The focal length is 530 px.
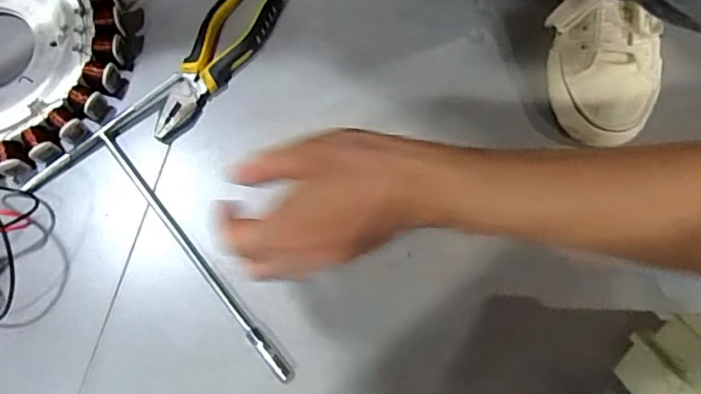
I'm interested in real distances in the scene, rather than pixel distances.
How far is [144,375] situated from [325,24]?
36.0 centimetres

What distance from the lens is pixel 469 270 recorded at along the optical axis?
0.487 meters

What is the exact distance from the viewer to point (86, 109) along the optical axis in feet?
1.444

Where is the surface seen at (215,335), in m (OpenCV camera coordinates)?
(-0.114, 0.116, 0.444)

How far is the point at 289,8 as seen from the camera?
51.5 centimetres

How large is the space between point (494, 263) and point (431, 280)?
0.059 meters

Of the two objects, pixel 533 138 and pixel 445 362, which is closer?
pixel 445 362

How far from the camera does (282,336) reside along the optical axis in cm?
45.2

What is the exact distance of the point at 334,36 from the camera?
0.520m

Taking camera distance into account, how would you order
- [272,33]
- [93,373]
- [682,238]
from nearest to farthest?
[682,238]
[93,373]
[272,33]

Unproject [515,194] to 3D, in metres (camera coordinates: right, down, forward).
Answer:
(0.071, -0.002, 0.242)

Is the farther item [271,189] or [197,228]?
[197,228]

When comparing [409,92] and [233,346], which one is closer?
[233,346]

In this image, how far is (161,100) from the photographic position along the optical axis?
0.475 meters

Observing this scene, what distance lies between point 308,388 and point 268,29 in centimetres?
32.5

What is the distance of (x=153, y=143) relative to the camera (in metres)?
0.467

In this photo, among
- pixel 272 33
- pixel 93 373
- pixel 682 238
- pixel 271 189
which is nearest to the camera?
pixel 682 238

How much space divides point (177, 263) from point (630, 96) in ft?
1.390

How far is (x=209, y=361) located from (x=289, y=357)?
0.219 ft

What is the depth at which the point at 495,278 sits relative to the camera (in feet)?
1.602

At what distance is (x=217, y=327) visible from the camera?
446 mm

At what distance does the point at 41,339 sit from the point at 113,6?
29.9cm

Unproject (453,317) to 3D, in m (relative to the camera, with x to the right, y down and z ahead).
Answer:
(0.086, 0.101, 0.477)
